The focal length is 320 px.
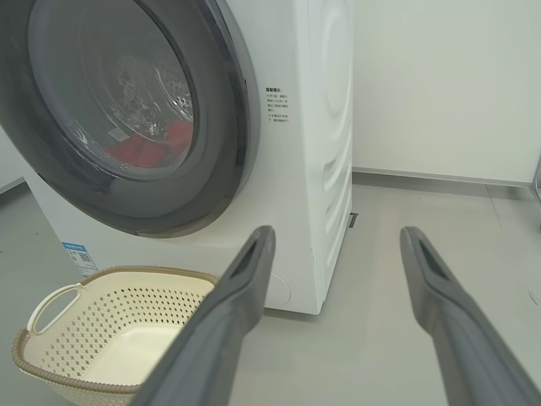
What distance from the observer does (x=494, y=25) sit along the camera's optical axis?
2.433 feet

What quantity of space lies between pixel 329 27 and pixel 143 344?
2.199 feet

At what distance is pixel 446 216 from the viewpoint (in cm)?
89.5

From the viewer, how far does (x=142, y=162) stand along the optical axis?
0.620 m

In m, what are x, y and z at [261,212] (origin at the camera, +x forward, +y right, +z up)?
(0.542, -0.014, -0.015)

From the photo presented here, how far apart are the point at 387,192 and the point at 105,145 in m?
0.818

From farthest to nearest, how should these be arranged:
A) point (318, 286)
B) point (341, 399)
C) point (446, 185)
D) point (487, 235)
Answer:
1. point (446, 185)
2. point (487, 235)
3. point (318, 286)
4. point (341, 399)

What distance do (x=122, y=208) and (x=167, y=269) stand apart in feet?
0.432

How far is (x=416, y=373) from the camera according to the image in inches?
19.32

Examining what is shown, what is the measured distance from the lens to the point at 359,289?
69.1 cm

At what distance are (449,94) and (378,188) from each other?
378 mm

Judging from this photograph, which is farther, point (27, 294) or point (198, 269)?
point (27, 294)

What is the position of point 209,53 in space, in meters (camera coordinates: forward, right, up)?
(0.412, -0.070, 0.177)

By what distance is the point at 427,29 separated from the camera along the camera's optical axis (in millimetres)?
804

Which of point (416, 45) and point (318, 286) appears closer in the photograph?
point (318, 286)

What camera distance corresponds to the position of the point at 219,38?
15.69 inches

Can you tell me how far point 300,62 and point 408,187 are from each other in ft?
2.620

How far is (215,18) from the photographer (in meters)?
0.394

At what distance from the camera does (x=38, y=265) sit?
97.3cm

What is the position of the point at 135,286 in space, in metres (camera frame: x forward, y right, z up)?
(0.663, -0.261, -0.163)

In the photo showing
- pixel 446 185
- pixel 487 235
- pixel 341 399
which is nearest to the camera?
pixel 341 399

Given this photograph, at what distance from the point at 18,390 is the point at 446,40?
1.199 meters

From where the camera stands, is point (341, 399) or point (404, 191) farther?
point (404, 191)
